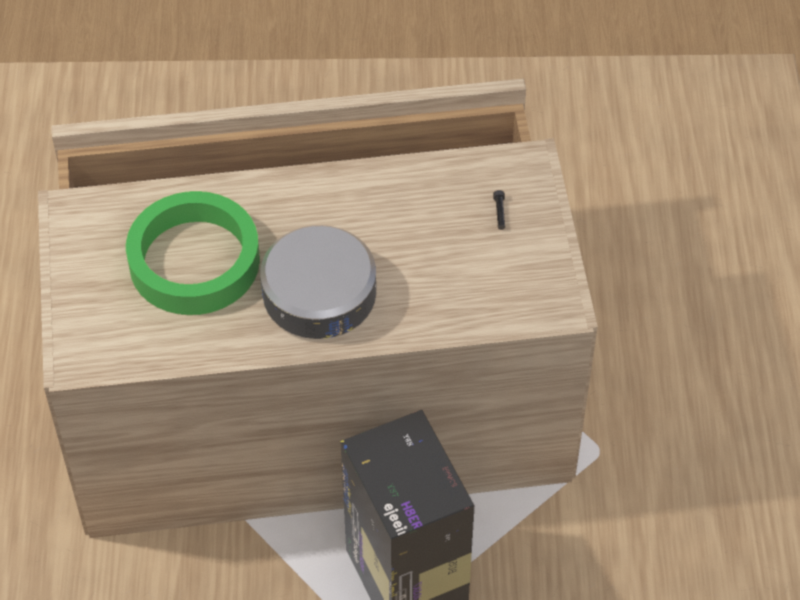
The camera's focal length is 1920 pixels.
Which is the far one, the box at [406, 513] or pixel [565, 15]? Pixel [565, 15]
How far does the bolt at [500, 208] lie from the point of view of this shot? 1.48 m
what depth is the can at [318, 282] at 1.40 m
From this vantage point, how far off is pixel [241, 306]? 1.43 m
i need the depth for pixel [3, 1] 3.21 m
Next: depth of pixel [19, 244] minus depth of pixel [170, 418]. 0.30 m
closer to camera: pixel [183, 99] or pixel [559, 597]? Pixel [559, 597]
